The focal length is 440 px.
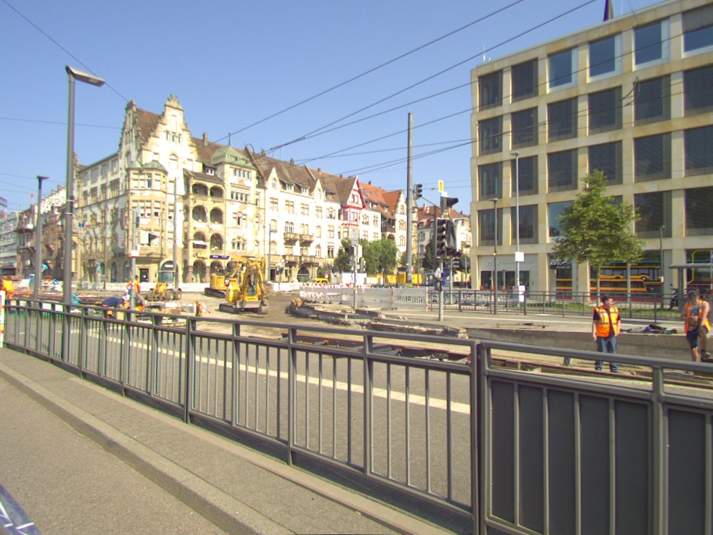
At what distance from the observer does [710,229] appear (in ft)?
91.9

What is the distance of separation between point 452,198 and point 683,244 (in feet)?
69.2

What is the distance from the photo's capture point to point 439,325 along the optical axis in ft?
50.3

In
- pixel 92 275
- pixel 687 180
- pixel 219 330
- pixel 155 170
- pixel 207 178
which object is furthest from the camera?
pixel 92 275

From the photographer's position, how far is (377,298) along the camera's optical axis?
2278 centimetres

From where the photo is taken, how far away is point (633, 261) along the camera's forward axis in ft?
84.9

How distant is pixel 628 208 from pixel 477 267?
45.7 ft

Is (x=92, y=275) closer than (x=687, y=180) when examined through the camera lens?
No

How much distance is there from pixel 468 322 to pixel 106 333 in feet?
36.5

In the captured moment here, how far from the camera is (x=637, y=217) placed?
24686mm

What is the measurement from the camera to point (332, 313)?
68.0 feet

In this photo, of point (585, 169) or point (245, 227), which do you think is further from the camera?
point (245, 227)

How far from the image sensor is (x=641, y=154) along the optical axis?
3034 cm

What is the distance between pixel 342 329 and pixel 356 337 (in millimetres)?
2449

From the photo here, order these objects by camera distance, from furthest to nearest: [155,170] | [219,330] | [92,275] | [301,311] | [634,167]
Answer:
[92,275] > [155,170] > [634,167] > [301,311] > [219,330]

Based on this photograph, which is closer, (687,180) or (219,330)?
(219,330)

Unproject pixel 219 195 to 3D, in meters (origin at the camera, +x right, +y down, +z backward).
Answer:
(-19.89, -10.07, -63.92)

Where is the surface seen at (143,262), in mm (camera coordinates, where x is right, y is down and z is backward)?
(-27327, -566, -56135)

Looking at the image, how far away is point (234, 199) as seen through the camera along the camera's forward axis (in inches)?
2518

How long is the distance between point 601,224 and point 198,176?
168 ft

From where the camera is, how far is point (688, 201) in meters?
28.8

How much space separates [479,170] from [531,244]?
7.68 metres

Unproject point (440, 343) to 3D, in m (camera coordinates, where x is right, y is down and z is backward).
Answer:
(2.68, 2.39, -14.42)
